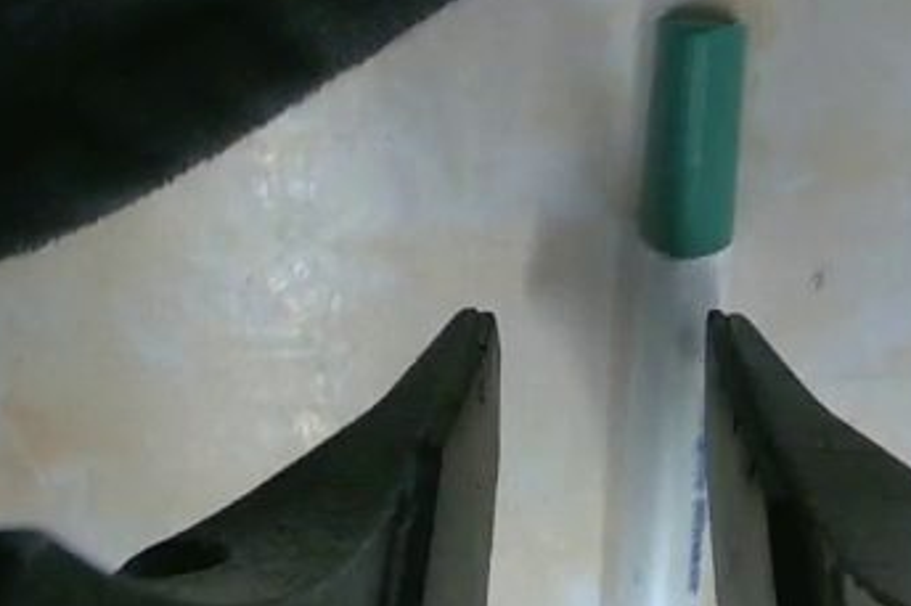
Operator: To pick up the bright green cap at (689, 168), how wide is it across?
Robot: 0.012 m
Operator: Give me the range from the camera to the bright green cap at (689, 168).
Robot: 0.151 m
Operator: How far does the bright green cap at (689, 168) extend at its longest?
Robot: 0.033 m
